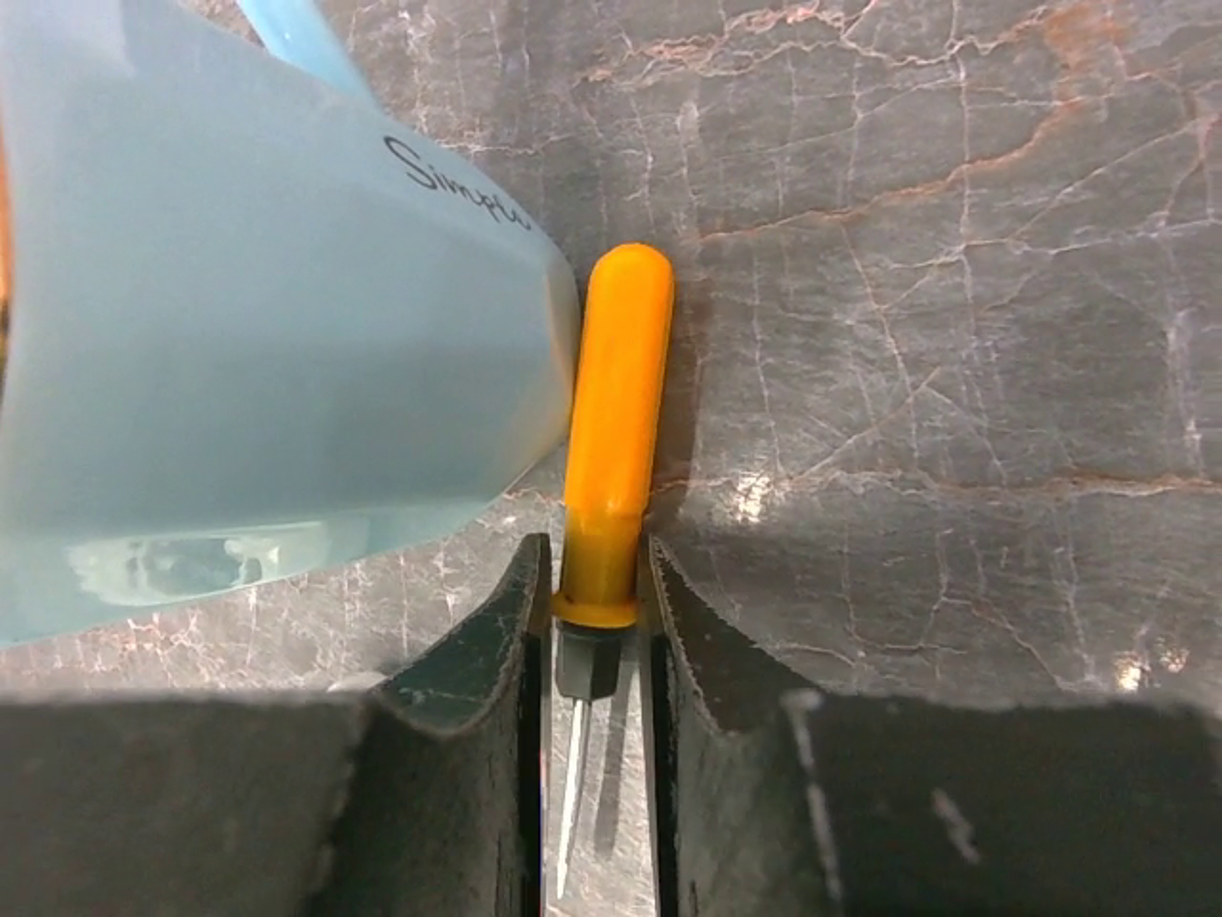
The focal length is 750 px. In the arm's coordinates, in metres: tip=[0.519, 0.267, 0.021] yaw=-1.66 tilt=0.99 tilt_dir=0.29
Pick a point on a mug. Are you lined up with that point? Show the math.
Mug: at (249, 323)
Where the gripper would land if lowered vertically: (596, 551)
Offset right in the image ≈ 0.004 m
Offset up in the image ≈ 0.032 m
Image right, in the arm's axes = (cos(yaw), sin(yaw)) = (cos(-1.66), sin(-1.66)) = (-0.089, -0.996)
Image up, in the arm's axes = (-sin(yaw), cos(yaw)) = (0.996, -0.089)
Move = offset right × image right + offset up × image up = 0.004 × (-0.089, -0.996) + 0.032 × (0.996, -0.089) = (0.032, -0.007) m
New position = tip + move = (0.519, 0.267) + (0.032, -0.007) = (0.551, 0.260) m
Length of the move = √(0.032² + (-0.007)²) = 0.033 m
Lined up (within 0.02 m)? 0.033 ≥ 0.02, so no
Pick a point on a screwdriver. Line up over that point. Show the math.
Screwdriver: at (617, 421)
Where the gripper would land if lowered vertically: (596, 551)
Offset right in the image ≈ 0.008 m
Offset up in the image ≈ 0.025 m
Image right, in the arm's axes = (cos(yaw), sin(yaw)) = (cos(-1.66), sin(-1.66)) = (-0.089, -0.996)
Image up, in the arm's axes = (-sin(yaw), cos(yaw)) = (0.996, -0.089)
Move = offset right × image right + offset up × image up = 0.008 × (-0.089, -0.996) + 0.025 × (0.996, -0.089) = (0.024, -0.010) m
New position = tip + move = (0.519, 0.267) + (0.024, -0.010) = (0.543, 0.257) m
Length of the move = √(0.024² + (-0.010)²) = 0.026 m
Lined up before moving (within 0.02 m)? 0.026 ≥ 0.02, so no
